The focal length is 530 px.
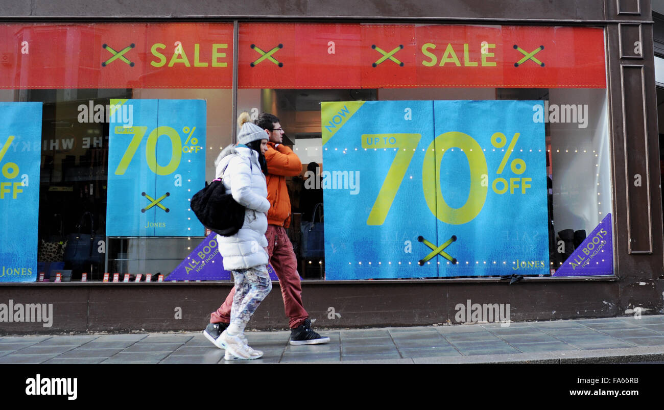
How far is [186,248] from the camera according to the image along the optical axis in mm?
5938

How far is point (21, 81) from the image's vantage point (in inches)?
239

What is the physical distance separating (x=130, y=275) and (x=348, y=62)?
3.47m

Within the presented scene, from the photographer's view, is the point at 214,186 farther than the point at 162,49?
No

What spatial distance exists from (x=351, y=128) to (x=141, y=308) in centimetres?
306

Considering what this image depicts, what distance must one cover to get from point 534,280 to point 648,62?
293 cm

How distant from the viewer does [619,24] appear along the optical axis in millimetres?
6238

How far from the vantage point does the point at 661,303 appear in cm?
604

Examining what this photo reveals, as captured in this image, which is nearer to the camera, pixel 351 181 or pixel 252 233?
pixel 252 233

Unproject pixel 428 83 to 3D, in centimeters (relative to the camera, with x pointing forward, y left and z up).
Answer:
(617, -113, 141)

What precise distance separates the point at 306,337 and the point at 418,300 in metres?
1.50

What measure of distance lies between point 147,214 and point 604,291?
206 inches

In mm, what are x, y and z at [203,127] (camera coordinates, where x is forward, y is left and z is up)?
(6031, 1466, 883)

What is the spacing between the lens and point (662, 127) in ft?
26.6

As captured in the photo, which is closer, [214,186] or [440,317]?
[214,186]

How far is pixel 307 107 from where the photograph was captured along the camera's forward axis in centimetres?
611

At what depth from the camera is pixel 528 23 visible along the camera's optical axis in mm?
6258

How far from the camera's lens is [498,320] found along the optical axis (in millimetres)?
5902

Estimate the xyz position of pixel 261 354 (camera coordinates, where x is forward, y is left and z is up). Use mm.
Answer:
(4453, 589, -1252)

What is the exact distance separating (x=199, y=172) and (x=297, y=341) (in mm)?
2262
